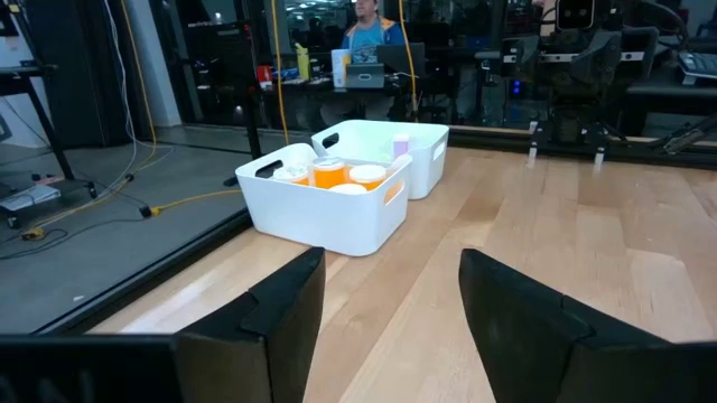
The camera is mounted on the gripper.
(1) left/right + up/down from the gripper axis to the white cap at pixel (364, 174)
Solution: 8 mm to the left, 64 mm down.
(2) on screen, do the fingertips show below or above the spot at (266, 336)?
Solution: Above.
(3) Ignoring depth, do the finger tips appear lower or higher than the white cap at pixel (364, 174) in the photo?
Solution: Lower.
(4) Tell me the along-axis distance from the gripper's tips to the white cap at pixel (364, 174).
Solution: 345 mm.
